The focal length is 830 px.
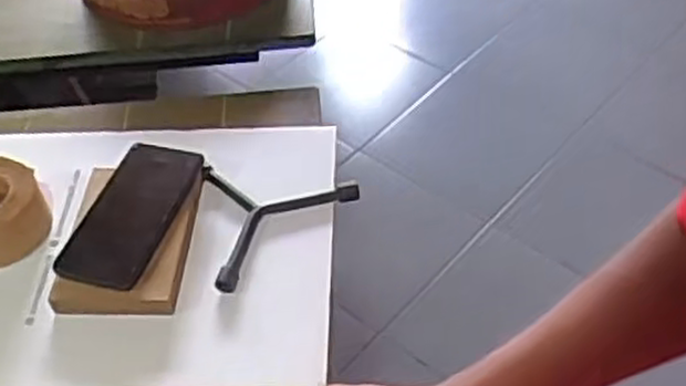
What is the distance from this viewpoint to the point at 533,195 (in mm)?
1899

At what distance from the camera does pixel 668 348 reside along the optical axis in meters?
0.492

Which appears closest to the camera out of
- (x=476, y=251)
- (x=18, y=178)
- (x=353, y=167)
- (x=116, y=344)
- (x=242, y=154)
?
(x=116, y=344)

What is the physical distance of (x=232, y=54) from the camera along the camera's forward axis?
3.193ft

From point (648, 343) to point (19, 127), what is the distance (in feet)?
2.145

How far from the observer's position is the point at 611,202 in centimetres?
197.5

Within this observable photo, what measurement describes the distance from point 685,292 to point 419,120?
1748 mm

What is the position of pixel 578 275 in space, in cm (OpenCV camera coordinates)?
(55.1, 19.5, 193.7)

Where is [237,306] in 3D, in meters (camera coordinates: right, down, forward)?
(-0.088, 0.095, 0.695)

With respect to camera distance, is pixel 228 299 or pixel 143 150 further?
pixel 143 150

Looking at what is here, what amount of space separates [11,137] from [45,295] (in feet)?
0.787

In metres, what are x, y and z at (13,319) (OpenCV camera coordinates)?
(-0.274, 0.105, 0.692)

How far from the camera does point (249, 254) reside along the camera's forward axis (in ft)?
2.341

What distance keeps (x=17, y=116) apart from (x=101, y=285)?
27.9 centimetres

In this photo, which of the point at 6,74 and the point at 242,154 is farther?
the point at 6,74

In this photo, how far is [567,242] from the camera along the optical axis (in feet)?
6.182

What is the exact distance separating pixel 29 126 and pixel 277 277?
33.9 centimetres

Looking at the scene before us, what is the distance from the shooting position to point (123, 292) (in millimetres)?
681

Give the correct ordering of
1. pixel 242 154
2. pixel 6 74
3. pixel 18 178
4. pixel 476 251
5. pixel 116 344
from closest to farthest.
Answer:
1. pixel 116 344
2. pixel 18 178
3. pixel 242 154
4. pixel 6 74
5. pixel 476 251

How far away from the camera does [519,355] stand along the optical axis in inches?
19.56

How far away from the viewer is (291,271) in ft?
2.343

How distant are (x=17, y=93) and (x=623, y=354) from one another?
78.3cm

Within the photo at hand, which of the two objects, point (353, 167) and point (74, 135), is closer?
point (74, 135)
